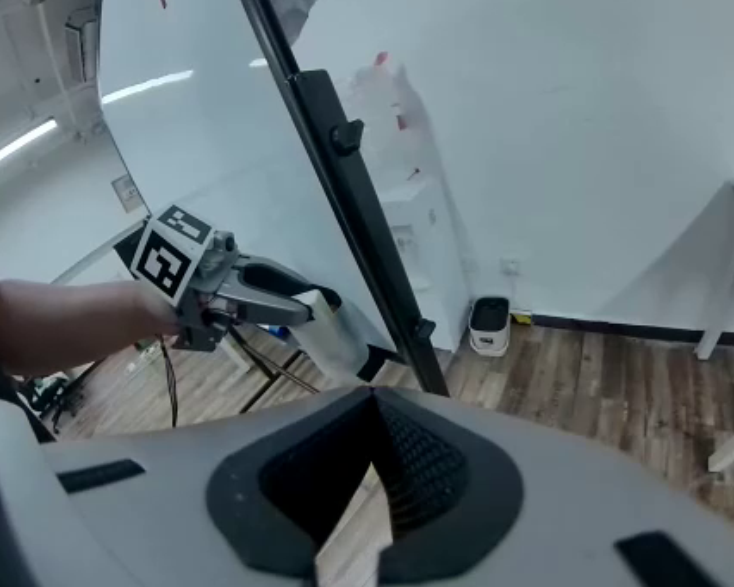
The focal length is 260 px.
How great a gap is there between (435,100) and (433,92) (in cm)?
3.4

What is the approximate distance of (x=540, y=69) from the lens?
565mm

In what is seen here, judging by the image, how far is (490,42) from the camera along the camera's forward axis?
1.914 feet

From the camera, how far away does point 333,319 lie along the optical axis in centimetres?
30.8

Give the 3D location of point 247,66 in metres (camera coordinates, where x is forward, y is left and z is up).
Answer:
(0.174, 0.112, 0.206)

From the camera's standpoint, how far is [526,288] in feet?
3.70

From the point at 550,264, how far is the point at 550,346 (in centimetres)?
40.6

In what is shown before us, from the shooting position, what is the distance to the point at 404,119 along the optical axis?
93.8cm

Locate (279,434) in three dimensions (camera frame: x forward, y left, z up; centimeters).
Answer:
(7.4, 2.7, -4.4)

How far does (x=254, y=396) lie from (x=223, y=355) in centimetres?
81.5

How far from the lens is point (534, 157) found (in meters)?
0.77

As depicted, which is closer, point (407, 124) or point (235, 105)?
point (235, 105)

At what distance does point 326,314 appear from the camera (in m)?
0.30

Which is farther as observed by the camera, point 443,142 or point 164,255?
point 443,142

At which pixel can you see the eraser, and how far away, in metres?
(336, 334), 0.317 metres

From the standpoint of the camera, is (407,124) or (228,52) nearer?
(228,52)

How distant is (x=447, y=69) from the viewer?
72.2 centimetres

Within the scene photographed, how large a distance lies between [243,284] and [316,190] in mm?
129
